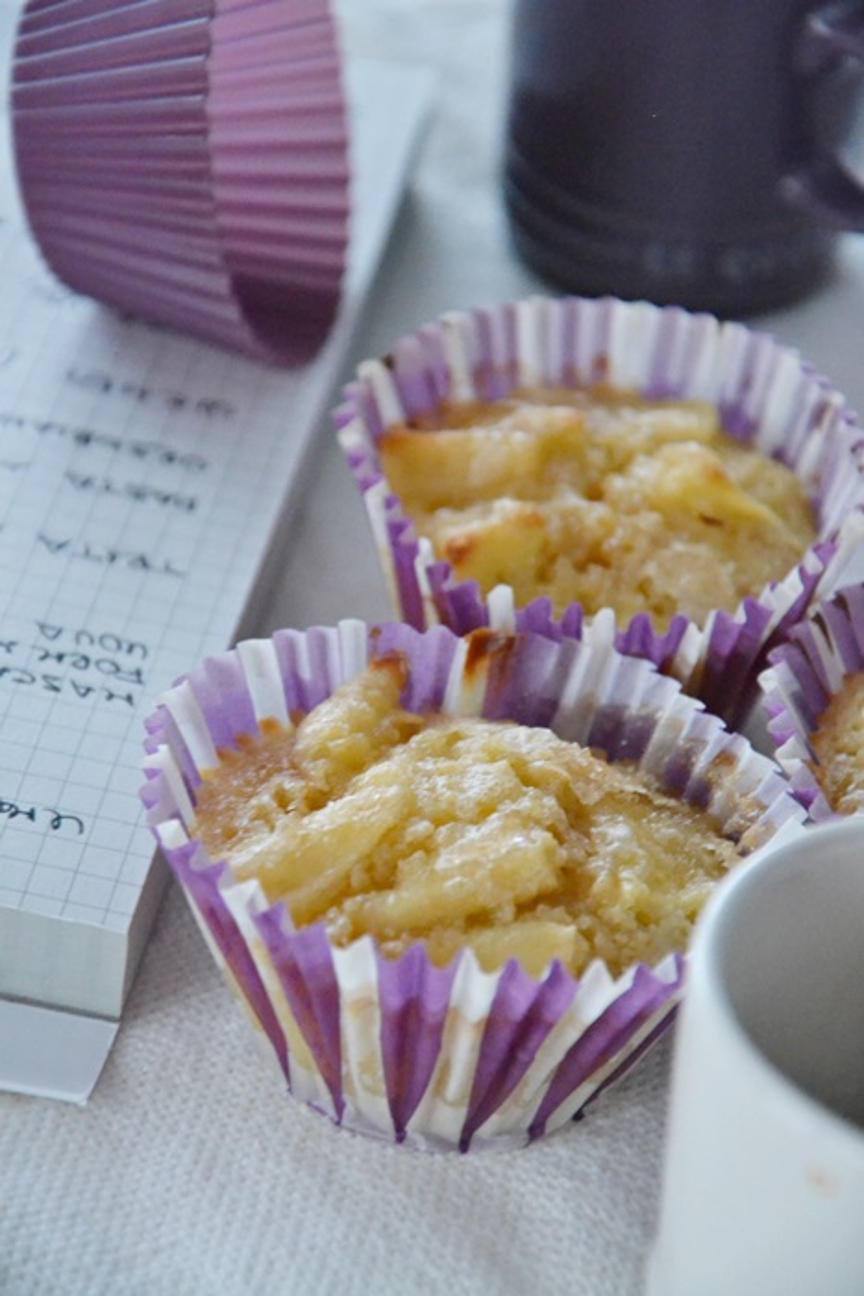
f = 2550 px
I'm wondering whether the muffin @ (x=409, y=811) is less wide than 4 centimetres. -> no
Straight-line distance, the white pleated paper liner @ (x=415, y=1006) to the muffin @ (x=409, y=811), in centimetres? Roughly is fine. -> 2 centimetres
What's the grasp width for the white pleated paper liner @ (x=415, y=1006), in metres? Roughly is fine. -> 0.06 metres
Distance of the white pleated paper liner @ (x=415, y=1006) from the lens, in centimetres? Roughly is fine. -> 26 centimetres
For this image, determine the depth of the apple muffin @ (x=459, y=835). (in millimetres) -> 268 millimetres
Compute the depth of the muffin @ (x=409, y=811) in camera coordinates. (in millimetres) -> 271 millimetres
